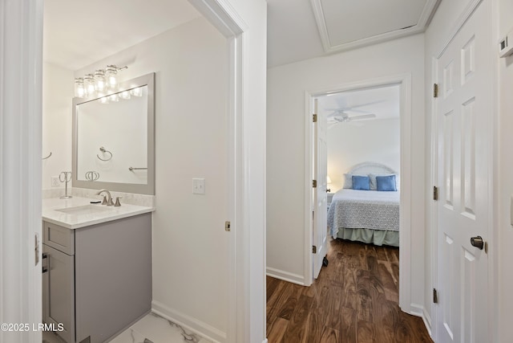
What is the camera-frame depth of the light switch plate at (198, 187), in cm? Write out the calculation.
Edge pixels: (198, 178), (198, 194)
Physical size across the view ≈ 12.3 cm
Size in the image = 194 − 178 = 16 px
Focal length ≈ 210 px
Distance from the camera = focal length × physical size / size in the image = 210 × 12.3 / 16 = 161.4 cm
